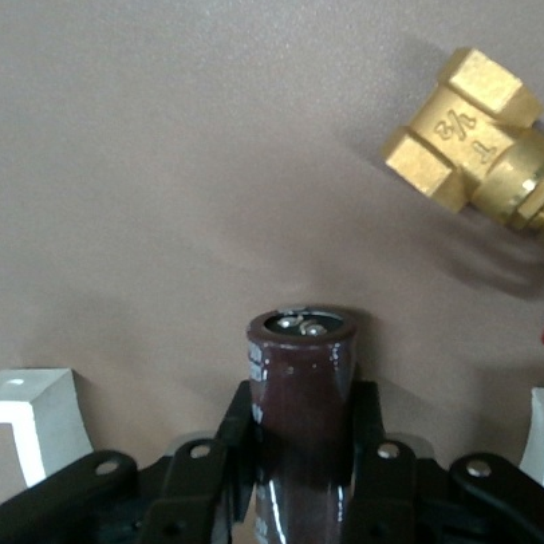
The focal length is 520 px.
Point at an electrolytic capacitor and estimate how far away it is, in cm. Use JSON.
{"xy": [303, 403], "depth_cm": 13.1}
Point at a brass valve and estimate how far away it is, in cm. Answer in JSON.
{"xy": [483, 148], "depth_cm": 12.2}
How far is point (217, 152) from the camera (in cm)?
15.4
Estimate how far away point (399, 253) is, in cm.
15.2
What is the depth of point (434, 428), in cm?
16.2
